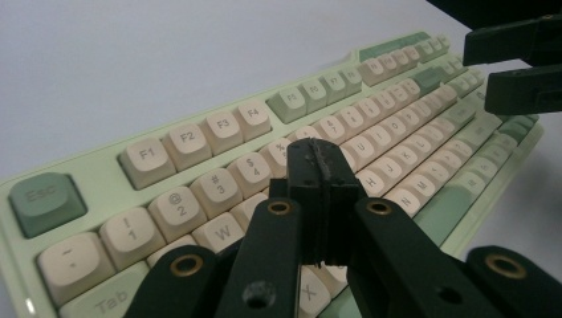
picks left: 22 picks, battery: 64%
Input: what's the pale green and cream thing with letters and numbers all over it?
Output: a computer keyboard
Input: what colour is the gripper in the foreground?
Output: the gripper is black.
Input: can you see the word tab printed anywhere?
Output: yes, the word tab is printed near the lower left.
Input: what is distance of the keyboard at [199, 159] to the camera
Output: 0.134 meters.
Input: Out of the spot at pixel [109, 231] and the spot at pixel [382, 172], which is closer in?
Output: The spot at pixel [109, 231].
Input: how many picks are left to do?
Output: 22 picks
